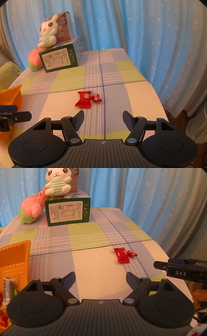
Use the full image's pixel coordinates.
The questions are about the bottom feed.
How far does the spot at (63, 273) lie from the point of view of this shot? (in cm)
25.0 cm.

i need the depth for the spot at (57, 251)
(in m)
0.302 m.

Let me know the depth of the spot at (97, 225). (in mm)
449 mm.

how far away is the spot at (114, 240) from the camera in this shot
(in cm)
38.5 cm.

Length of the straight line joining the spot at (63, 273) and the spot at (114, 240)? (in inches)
9.2 in.

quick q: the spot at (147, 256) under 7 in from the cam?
No.

